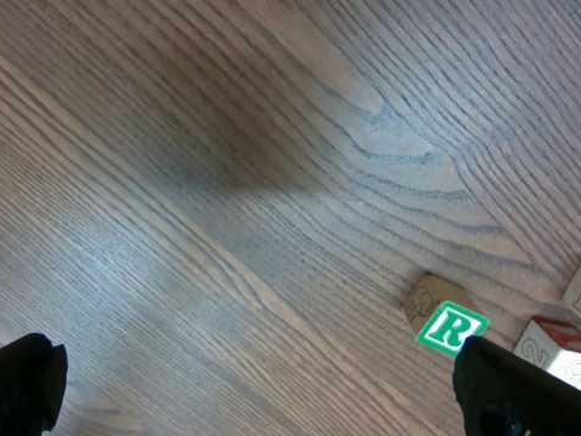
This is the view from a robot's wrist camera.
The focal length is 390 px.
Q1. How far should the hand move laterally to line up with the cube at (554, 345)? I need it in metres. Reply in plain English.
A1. In the left-right direction, the cube at (554, 345) is displaced from the claw by 0.177 m right.

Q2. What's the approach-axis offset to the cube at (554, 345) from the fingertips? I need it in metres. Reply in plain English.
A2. Looking down the gripper's axis, the fingertips are behind the cube at (554, 345) by 0.097 m.

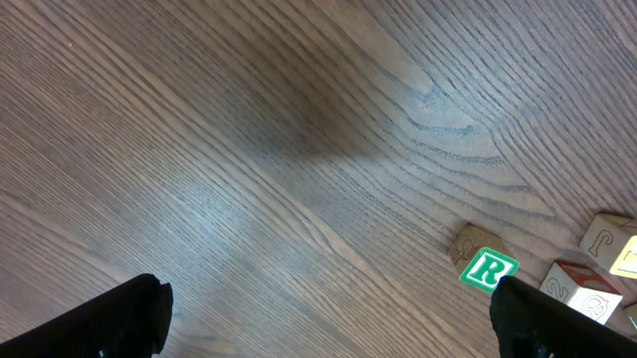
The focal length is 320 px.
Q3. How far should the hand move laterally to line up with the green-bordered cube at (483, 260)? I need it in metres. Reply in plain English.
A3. In the left-right direction, the green-bordered cube at (483, 260) is displaced from the claw by 0.109 m right.

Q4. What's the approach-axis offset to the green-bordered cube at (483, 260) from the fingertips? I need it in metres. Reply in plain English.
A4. Looking down the gripper's axis, the fingertips are behind the green-bordered cube at (483, 260) by 0.098 m.

